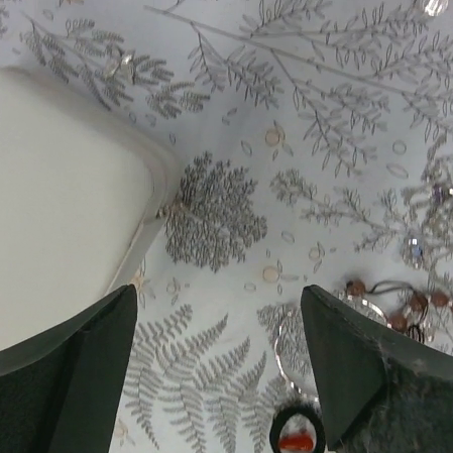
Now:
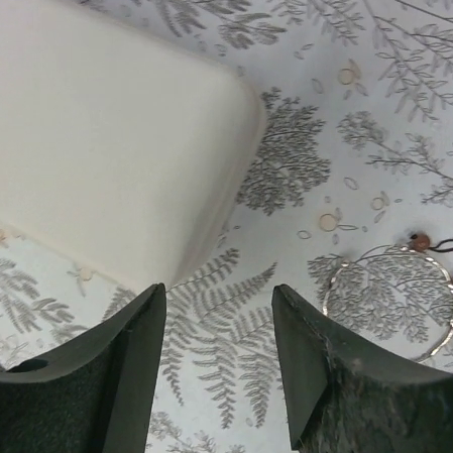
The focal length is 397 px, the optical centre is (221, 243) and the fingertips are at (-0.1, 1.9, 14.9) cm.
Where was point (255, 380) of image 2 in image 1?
[222, 421]
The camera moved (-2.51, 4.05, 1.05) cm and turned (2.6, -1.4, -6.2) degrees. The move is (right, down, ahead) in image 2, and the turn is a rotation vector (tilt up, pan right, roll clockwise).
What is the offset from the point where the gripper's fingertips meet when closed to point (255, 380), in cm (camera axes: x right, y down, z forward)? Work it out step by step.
Same point in image 1: (222, 421)
Lens distortion: small
Without the rotation = (222, 421) rotated by (-2.6, 1.4, 6.2) degrees = (211, 443)
Shift in y = 443 - 380 = 63 px
Pixels from centre = 443 - 243 = 200 px
Depth = (focal length × move down - pixels from centre × move ahead) / shift = (397 × 4.05 - 200 × 1.05) / 63 = (1607.85 - 210) / 63 = 1397.85 / 63 = 22.2 cm
Right of the camera = (x - centre x) × depth / focal length = (255 - 221) × 22.2 / 397 = 1.9 cm
Down from the camera = (y - centre y) × depth / focal length = (380 - 243) × 22.2 / 397 = 7.7 cm
From the fingertips = (right, down, depth) - fingertips = (1.9, 7.7, 22.2) - (-0.1, 1.9, 14.9) = (2.0, 5.8, 7.3) cm
Between the fingers? no
